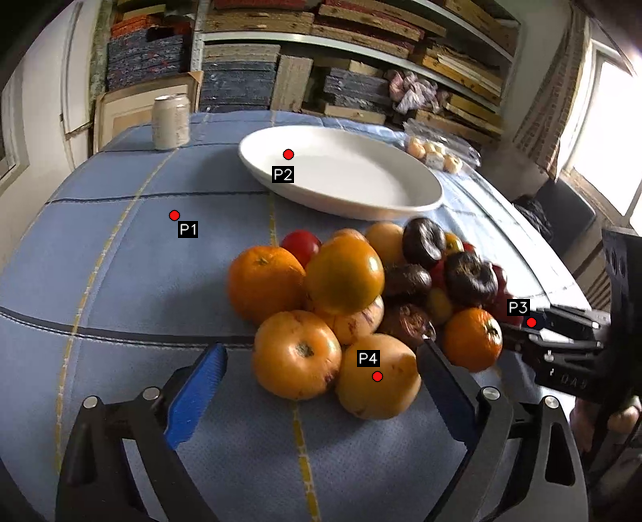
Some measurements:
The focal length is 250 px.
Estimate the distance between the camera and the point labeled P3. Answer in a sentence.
The range from the camera to the point labeled P3 is 6.2 inches.
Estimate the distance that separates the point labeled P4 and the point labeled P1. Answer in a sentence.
The distance separating the point labeled P4 and the point labeled P1 is roughly 8.5 inches.
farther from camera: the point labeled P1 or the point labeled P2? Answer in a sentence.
Between the point labeled P1 and the point labeled P2, the more distant from the lens is the point labeled P2.
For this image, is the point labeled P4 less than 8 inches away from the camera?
Yes.
